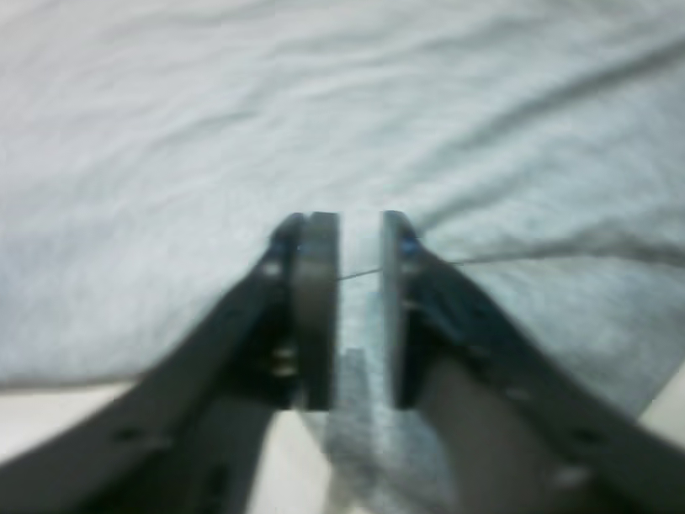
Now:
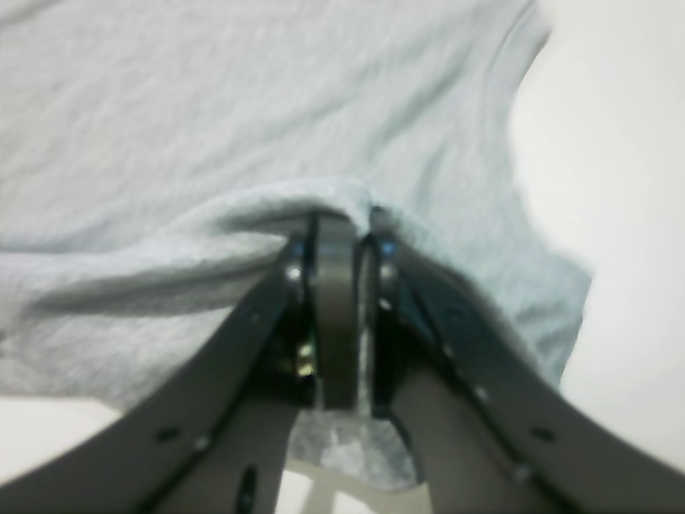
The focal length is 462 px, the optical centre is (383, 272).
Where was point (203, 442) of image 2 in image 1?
on the gripper
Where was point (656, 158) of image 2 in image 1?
out of view
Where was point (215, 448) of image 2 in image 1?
on the gripper
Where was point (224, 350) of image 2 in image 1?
on the gripper
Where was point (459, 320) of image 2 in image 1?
on the gripper
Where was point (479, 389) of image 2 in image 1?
on the gripper
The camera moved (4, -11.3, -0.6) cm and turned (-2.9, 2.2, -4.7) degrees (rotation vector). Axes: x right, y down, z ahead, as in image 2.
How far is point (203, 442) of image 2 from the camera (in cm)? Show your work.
Match in image 1: it moves with the camera, so can't triangulate
Depth ≈ 5.7 cm
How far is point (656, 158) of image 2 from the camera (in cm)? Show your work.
Match in image 1: out of view, so can't triangulate
Depth ≈ 26.1 cm
